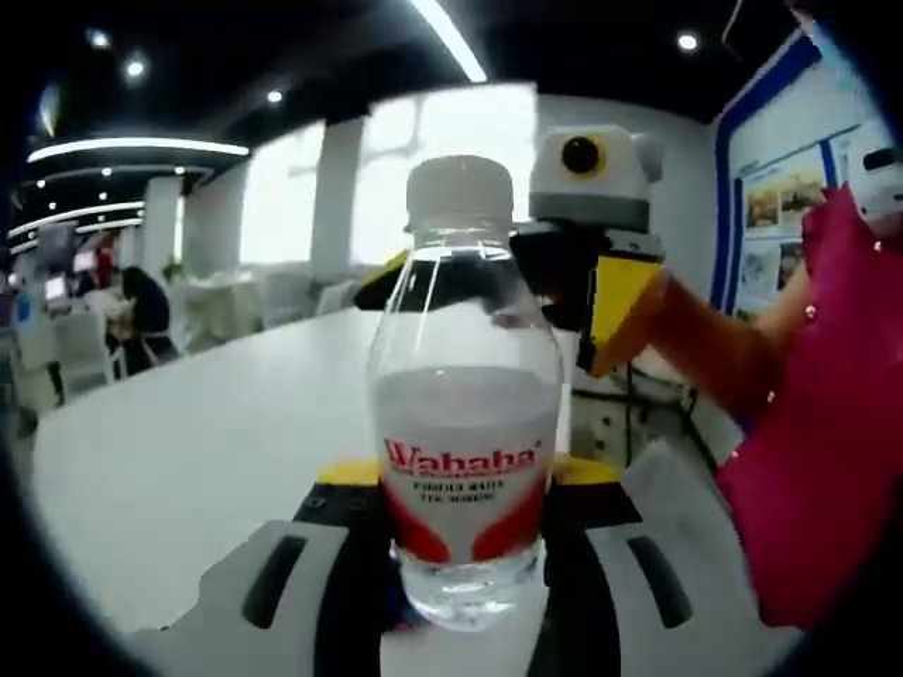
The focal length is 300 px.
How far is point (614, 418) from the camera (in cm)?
211.7
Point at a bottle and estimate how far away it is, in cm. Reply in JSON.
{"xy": [466, 384], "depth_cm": 6.8}
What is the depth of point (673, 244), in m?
1.86
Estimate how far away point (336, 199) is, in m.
2.77
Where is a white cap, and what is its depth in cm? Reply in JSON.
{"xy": [453, 184], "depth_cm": 7.8}
